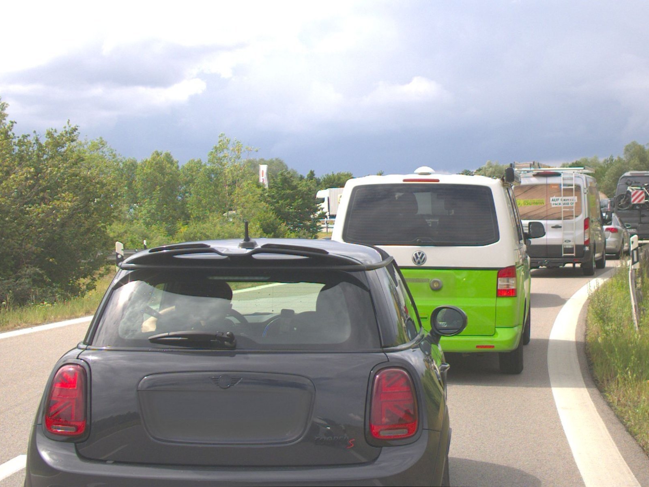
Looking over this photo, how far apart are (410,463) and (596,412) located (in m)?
6.04

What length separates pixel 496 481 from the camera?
8139mm

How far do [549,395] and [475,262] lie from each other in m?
1.36

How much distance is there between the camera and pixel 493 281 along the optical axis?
41.0ft

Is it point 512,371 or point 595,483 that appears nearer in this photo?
point 595,483

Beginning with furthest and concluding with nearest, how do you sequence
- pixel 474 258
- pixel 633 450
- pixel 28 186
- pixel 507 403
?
pixel 28 186 → pixel 474 258 → pixel 507 403 → pixel 633 450

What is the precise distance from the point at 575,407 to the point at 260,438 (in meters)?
6.43

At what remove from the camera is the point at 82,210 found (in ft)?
101

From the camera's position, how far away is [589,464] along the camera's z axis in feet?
28.4

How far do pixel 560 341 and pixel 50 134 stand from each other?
1897 cm

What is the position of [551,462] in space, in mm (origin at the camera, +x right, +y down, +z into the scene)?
(1436, 1373, 8787)

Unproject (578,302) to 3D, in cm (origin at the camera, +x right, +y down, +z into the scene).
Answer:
(435, 101, 2376)

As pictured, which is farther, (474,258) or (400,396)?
(474,258)

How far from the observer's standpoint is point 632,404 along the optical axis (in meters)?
11.6

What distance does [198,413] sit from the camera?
5274 mm

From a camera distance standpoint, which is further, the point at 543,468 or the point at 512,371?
the point at 512,371

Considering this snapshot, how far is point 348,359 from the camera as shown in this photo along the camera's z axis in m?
5.28

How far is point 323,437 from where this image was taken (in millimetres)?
5178

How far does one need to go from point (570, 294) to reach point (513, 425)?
16347 millimetres

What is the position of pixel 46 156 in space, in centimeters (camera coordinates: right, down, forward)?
(-657, -204, 3289)

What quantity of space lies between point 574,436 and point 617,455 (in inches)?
31.1

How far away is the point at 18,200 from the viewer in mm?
28796

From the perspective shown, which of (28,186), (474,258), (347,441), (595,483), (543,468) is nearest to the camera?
(347,441)
